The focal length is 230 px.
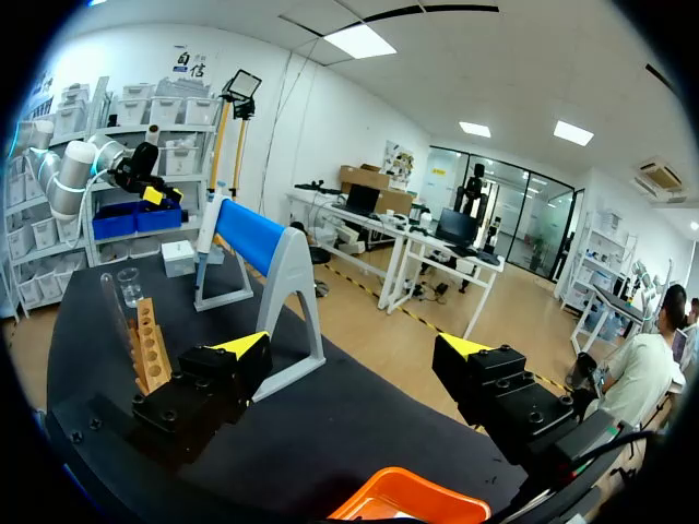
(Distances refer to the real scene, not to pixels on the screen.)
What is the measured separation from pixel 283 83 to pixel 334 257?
2.372 meters

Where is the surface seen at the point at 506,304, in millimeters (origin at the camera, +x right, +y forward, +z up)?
(2027, 2542, -642)

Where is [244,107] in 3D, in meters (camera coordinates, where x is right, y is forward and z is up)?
(-0.992, 1.588, 1.338)

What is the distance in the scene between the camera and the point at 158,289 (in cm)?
46.5

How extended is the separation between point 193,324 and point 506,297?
3.460 meters

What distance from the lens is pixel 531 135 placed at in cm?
269.0

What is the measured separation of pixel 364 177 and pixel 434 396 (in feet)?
10.039

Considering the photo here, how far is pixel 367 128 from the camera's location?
350.4 cm

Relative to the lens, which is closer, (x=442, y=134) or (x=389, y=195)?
(x=389, y=195)

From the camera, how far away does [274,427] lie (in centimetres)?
25.9

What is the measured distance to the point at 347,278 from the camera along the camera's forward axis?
2.524 metres

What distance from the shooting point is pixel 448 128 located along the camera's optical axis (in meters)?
4.154

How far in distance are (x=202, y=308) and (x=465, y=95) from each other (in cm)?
363.8

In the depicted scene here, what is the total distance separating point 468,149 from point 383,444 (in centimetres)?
606.4

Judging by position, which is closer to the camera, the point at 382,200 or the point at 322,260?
the point at 322,260

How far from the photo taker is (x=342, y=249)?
3123mm

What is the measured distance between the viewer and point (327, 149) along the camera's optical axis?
308.3 cm

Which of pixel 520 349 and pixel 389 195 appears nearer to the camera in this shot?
pixel 520 349

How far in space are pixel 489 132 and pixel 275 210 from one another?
412.4cm

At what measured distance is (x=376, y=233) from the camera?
350.6cm

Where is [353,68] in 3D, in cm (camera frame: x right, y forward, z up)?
(-1.1, 238.1, 256.7)

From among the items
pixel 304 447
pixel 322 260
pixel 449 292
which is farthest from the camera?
pixel 449 292

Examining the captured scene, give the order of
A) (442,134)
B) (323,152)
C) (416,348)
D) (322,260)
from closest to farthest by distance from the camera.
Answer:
(416,348) < (322,260) < (323,152) < (442,134)
